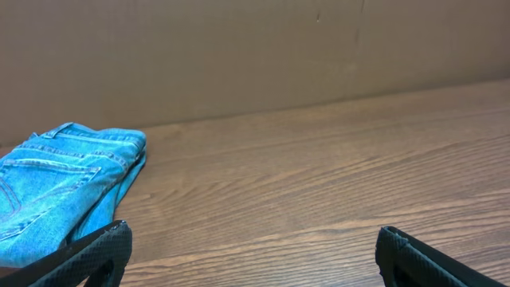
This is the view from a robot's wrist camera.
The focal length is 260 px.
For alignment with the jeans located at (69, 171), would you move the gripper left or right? left
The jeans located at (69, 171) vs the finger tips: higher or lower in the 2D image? higher
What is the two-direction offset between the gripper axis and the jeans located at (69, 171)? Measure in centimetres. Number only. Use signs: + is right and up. (-25.8, -11.9)
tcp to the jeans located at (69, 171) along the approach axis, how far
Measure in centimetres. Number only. 23.1
